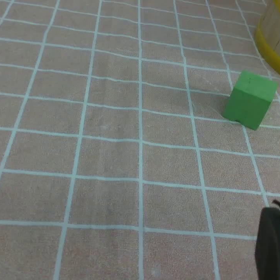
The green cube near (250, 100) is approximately 3.5cm in width.
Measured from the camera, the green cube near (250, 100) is 30.7cm away.
